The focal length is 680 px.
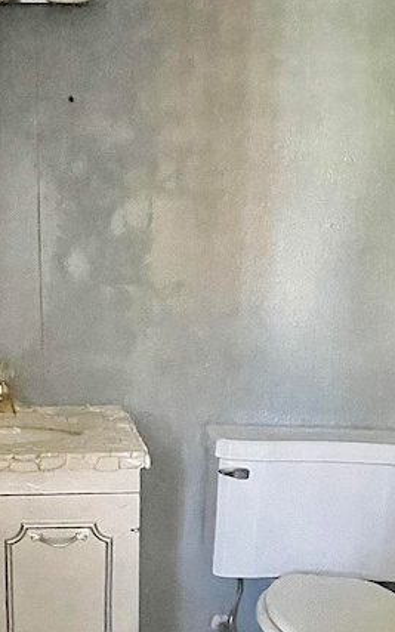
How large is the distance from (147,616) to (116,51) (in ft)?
5.15

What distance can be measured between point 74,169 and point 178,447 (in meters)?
0.81

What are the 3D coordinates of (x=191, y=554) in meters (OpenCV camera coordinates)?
(-0.02, 0.71, 1.94)

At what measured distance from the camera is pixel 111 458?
133cm

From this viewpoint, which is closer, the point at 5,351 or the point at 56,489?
the point at 56,489

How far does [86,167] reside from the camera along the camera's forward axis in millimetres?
1861

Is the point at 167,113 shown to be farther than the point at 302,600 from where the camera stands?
Yes

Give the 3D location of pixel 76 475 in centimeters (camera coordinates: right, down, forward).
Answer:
(-25, 33, 133)

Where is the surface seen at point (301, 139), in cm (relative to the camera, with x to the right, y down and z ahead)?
(27, -45, 193)

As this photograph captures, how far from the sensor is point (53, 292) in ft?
6.11

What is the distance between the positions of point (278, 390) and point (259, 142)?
26.2 inches

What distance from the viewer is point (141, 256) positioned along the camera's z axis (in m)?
1.89

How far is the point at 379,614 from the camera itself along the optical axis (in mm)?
1527

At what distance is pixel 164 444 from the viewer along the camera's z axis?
6.29 ft

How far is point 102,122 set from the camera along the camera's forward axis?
1863 mm

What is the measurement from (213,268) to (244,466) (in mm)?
551

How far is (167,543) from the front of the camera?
1.93 meters

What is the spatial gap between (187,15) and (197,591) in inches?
62.0

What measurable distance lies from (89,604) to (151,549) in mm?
590

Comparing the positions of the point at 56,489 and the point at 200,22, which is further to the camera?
the point at 200,22

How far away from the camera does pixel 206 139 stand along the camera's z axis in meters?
1.90
